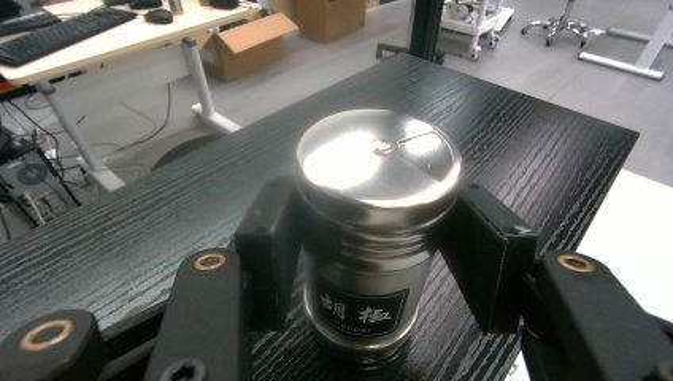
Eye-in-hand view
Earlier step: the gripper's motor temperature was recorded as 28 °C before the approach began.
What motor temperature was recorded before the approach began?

28 °C

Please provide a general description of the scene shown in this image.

A shiny metal container with a dark label stands on a black wood-grained surface, between the dark jaws of a gripper. Behind it are a desk with a keyboard, cardboard boxes, loose cables and wheeled furniture on a grey floor.

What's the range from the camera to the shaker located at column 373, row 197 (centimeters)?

Approximately 6.6 centimeters.

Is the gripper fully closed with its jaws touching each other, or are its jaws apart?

Apart, around a container

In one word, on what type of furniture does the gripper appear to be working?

Table

